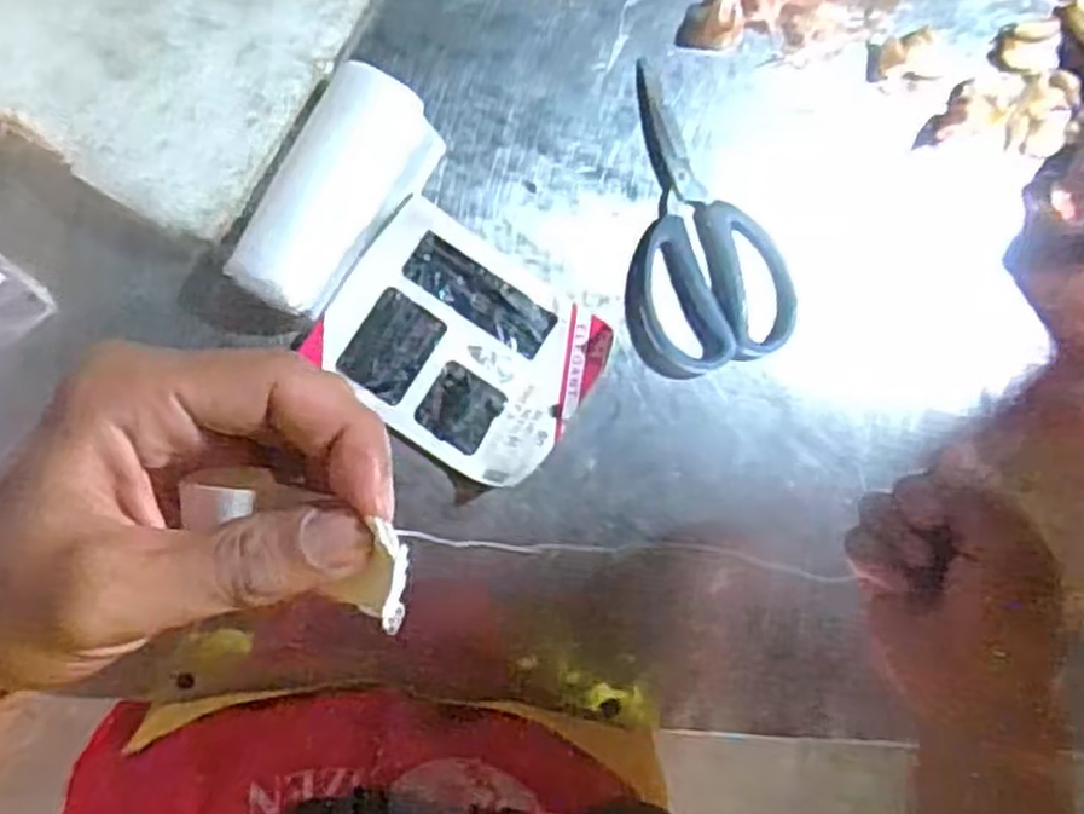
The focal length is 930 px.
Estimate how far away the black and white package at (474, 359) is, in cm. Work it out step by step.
Edge pixels: (347, 275), (567, 425)
Real size across the line of sight ≈ 15.4 cm
Apparent size = √((567 − 347)² + (425 − 275)²) = 266 px
Distance from the camera = focal length × real size / apparent size = 930 × 15.4 / 266 = 53.8 cm
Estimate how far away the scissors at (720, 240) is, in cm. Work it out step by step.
Edge pixels: (655, 80), (641, 360)
Real size across the line of sight ≈ 16.9 cm
Apparent size = √((655 − 641)² + (360 − 80)²) = 280 px
Distance from the camera = focal length × real size / apparent size = 930 × 16.9 / 280 = 56.1 cm
